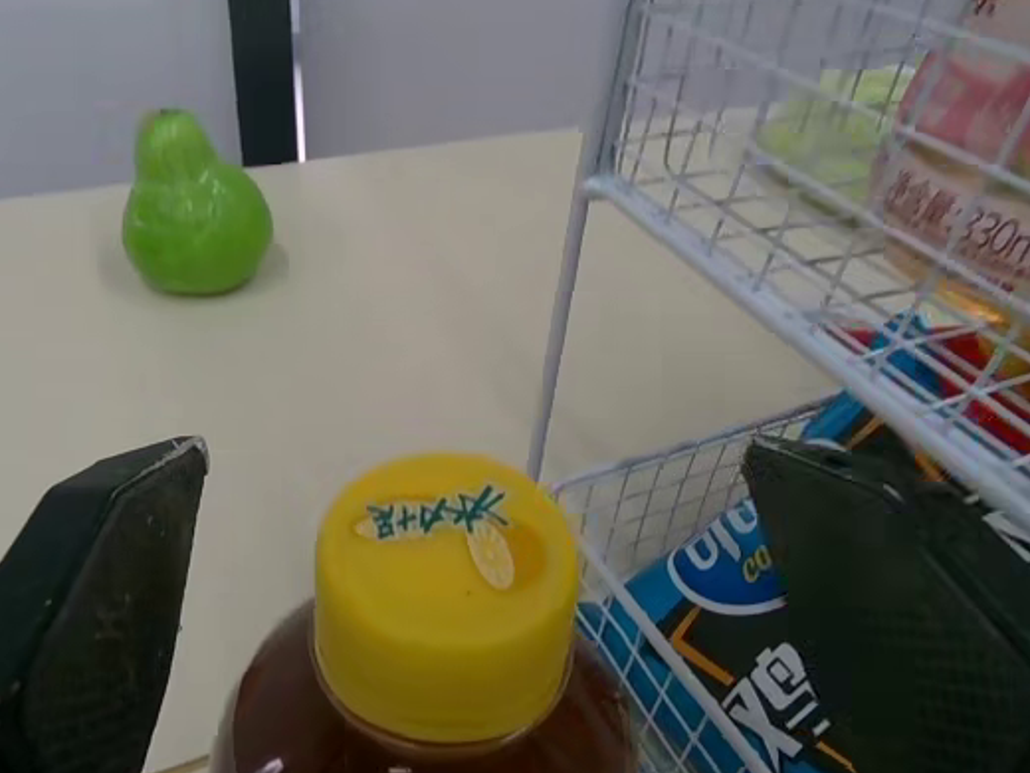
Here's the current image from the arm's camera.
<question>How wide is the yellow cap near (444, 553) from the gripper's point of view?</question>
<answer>I'd put it at 0.026 m.</answer>
